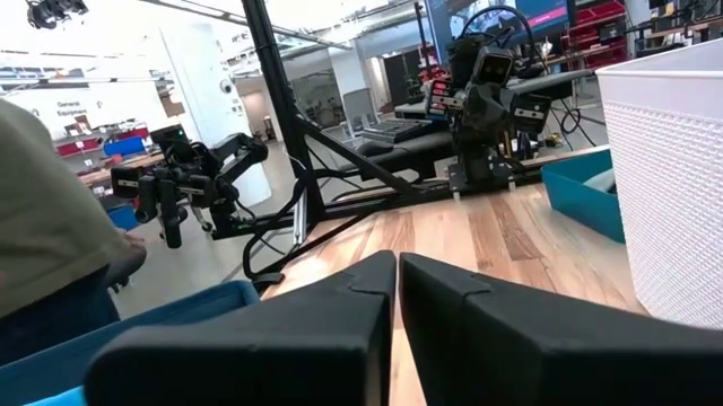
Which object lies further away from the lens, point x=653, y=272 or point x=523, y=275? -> point x=523, y=275
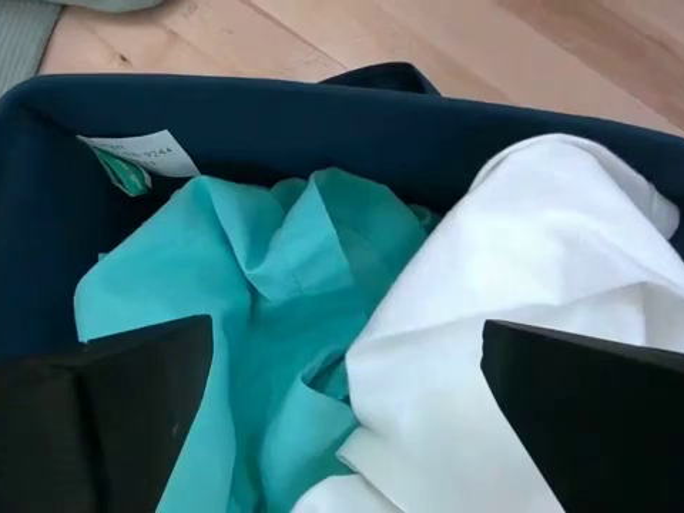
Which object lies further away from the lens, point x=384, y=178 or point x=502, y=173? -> point x=384, y=178
